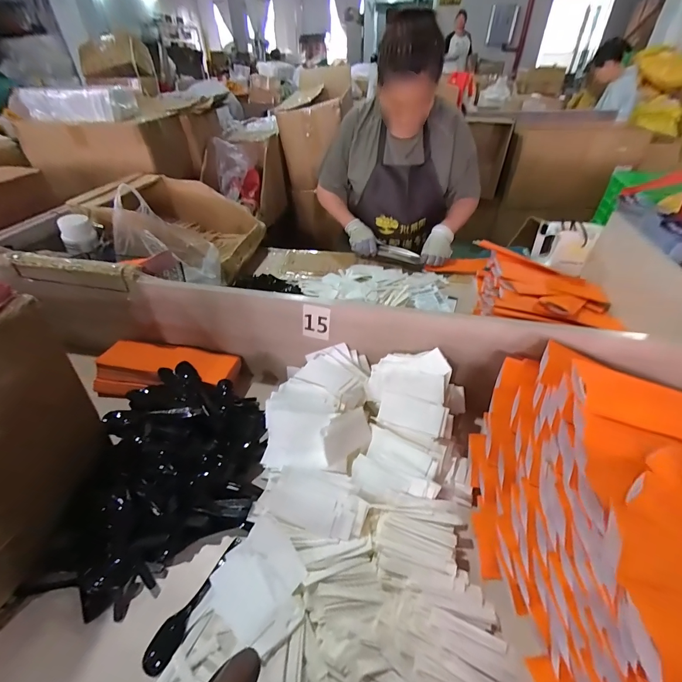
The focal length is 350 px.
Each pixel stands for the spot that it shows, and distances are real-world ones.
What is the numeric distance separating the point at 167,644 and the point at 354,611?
225 millimetres

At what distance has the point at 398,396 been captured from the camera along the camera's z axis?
546 millimetres

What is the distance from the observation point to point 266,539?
474mm

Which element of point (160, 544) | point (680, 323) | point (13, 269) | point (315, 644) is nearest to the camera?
point (315, 644)

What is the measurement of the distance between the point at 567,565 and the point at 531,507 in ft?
0.235

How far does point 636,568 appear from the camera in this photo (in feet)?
1.075

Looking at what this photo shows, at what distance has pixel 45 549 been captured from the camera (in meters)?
0.446

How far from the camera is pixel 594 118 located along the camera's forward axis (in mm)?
1856

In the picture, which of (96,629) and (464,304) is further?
(464,304)

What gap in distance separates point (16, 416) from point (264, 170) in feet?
4.231

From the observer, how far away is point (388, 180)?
103.5 cm

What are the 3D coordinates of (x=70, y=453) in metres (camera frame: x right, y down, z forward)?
(-0.376, 0.157, 0.481)

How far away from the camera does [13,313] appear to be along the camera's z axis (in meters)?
0.400

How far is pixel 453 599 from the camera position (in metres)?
0.411

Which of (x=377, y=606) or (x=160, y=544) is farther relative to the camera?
(x=160, y=544)

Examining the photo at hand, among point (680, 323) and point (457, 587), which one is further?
point (680, 323)

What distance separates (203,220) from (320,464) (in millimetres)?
1087

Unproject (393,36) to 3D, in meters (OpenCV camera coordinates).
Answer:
(0.121, -0.703, 0.797)

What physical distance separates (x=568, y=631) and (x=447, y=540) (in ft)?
0.459

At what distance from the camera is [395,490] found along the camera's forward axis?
491 millimetres

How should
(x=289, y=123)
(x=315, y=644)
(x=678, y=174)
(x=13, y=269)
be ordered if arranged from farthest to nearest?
(x=289, y=123) → (x=678, y=174) → (x=13, y=269) → (x=315, y=644)

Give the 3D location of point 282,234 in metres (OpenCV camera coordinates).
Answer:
(-0.285, -0.522, 1.689)

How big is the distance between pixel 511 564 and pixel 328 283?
29.13 inches
